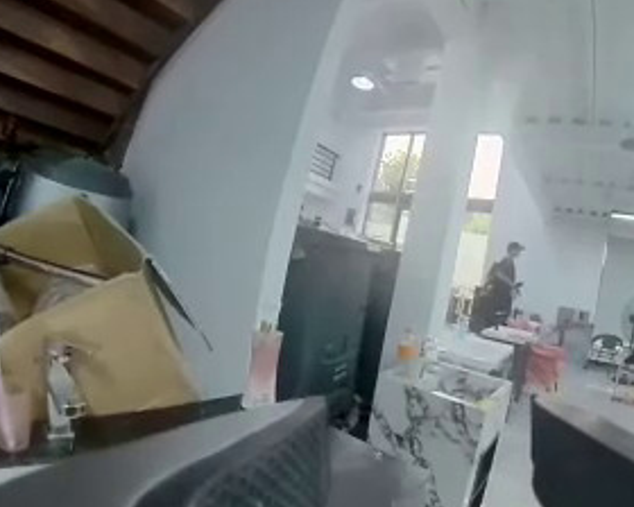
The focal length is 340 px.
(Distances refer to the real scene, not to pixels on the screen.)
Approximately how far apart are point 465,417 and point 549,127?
3056 mm

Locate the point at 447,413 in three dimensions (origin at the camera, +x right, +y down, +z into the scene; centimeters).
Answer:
(44.1, 59.4, 112.0)

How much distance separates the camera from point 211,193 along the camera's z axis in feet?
4.730

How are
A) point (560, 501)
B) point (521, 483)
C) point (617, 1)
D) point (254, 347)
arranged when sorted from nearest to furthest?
point (560, 501), point (254, 347), point (617, 1), point (521, 483)

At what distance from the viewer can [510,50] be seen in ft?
6.440

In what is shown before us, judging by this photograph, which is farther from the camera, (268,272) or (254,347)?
(268,272)

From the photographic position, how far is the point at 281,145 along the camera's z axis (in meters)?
1.181

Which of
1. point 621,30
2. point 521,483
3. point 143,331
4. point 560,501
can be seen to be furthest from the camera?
point 521,483

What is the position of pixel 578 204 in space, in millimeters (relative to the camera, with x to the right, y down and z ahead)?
(3559, -672, 3746)

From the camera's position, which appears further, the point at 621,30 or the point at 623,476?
the point at 621,30

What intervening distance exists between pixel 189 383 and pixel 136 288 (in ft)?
0.905

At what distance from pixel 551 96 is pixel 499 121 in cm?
75.4

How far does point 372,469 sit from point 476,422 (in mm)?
653

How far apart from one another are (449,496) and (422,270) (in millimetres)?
1045

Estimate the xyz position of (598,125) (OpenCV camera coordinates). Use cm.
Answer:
(258.8, -124.7, 235.0)

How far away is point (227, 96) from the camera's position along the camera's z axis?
1515 millimetres

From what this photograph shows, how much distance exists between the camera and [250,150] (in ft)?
4.278

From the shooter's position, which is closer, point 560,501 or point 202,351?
point 560,501

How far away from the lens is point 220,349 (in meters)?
1.268

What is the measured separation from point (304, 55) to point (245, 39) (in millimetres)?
534

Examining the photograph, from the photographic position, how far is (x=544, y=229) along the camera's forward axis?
4.152 meters

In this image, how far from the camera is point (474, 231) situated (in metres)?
4.148

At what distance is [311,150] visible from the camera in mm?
1192
